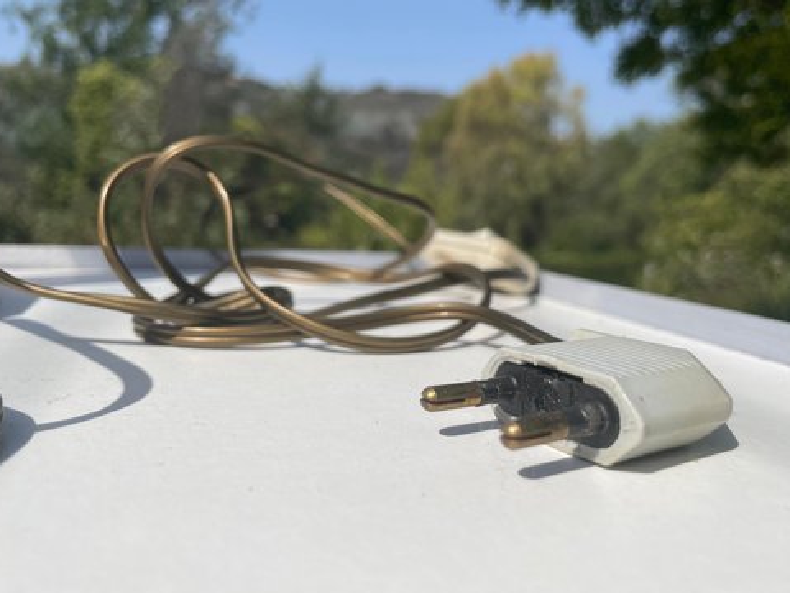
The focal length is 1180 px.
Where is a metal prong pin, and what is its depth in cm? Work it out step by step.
Location: (467, 393)
Opposite edges: (421, 401), (516, 385)
Apparent size = sqrt((516 - 421)**2 + (401 - 385)**2) = 96 px
Physical size ~ 1.6 cm
Depth = focal length * physical size / apparent size = 1180 * 1.6 / 96 = 19.7 cm
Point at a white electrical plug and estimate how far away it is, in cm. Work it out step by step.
Location: (597, 398)
Opposite edges: (426, 391), (731, 404)
Apparent size = sqrt((731 - 426)**2 + (404 - 391)**2) = 305 px
Physical size ~ 5.1 cm
Depth = focal length * physical size / apparent size = 1180 * 5.1 / 305 = 19.7 cm
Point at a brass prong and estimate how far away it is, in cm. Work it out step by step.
Location: (534, 431)
Opposite edges: (500, 437), (567, 424)
Apparent size = sqrt((567 - 500)**2 + (437 - 424)**2) = 68 px
Physical size ~ 1.1 cm
Depth = focal length * physical size / apparent size = 1180 * 1.1 / 68 = 19.1 cm
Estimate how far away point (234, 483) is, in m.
0.19
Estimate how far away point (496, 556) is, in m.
0.17
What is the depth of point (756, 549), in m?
0.17
